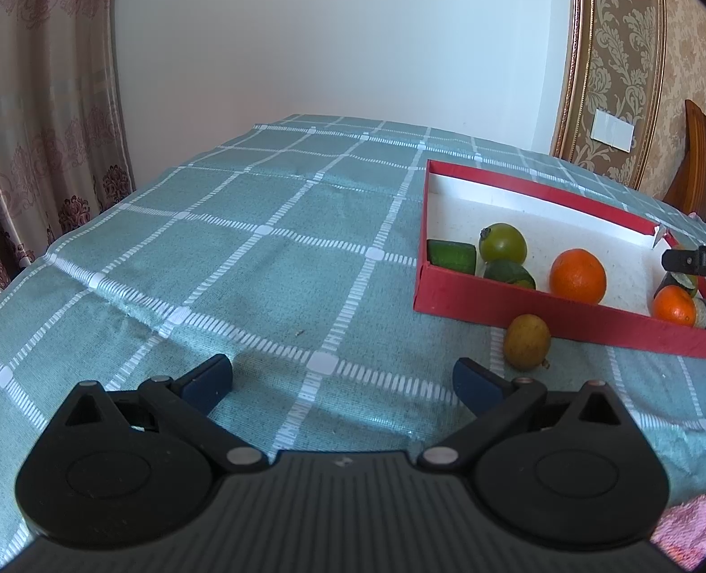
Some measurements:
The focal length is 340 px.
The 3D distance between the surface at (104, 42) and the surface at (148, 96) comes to 24.5 cm.
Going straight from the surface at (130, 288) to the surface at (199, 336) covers 7.5 cm.
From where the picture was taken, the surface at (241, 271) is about 21.5 cm away.
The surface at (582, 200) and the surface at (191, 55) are 92.2 cm apart.
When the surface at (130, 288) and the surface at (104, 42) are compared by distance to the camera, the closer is the surface at (130, 288).
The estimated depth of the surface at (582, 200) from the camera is 29.6 cm.
